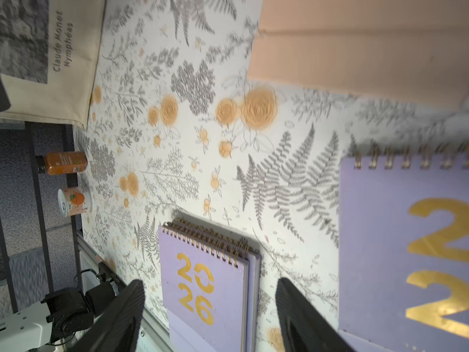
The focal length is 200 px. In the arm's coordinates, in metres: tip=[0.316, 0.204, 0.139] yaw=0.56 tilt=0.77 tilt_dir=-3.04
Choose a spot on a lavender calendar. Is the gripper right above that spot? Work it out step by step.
Lavender calendar: pixel (412, 210)
Where the gripper would land: (296, 218)
Error right in the image: about 0.075 m
Error up in the image: about 0.025 m
Image right, in the arm's axes = (cos(yaw), sin(yaw)) = (cos(0.56), sin(0.56)) = (0.847, 0.531)
Image up, in the arm's axes = (-sin(yaw), cos(yaw)) = (-0.531, 0.847)
Move = error right * image right + error up * image up = 0.075 * (0.847, 0.531) + 0.025 * (-0.531, 0.847) = (0.050, 0.061) m
New position = tip + move = (0.316, 0.204) + (0.050, 0.061) = (0.366, 0.265) m
Distance to move = sqrt(0.050^2 + 0.061^2) = 0.079 m
Lined up (within 0.02 m)? 0.079 >= 0.02, so no
